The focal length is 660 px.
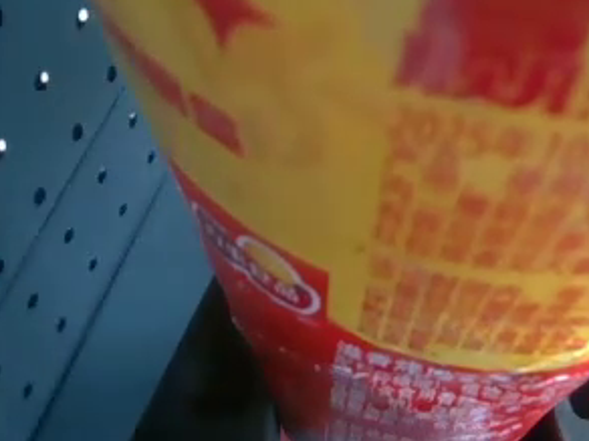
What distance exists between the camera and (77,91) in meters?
0.207

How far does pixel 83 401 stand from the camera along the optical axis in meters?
0.243

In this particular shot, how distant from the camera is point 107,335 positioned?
0.834ft

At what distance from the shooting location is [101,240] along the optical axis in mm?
246

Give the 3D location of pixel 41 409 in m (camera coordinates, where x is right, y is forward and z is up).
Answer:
(-0.089, 0.233, -0.067)

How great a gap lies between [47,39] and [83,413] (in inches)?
5.19

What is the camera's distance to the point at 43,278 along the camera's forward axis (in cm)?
21.5

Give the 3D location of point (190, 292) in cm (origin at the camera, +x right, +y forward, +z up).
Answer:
(-4.1, 26.7, -2.9)

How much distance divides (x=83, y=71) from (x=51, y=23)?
2.2cm

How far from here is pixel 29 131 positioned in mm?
191

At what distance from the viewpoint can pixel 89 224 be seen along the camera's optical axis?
235 mm

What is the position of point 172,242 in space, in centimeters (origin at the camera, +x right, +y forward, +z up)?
(-5.0, 27.5, -0.9)

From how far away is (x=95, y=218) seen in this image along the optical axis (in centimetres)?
23.7

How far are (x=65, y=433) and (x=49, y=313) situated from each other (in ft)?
0.155

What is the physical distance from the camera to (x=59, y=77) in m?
0.197

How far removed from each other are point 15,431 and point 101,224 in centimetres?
7.6

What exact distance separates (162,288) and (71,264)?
1.74 inches
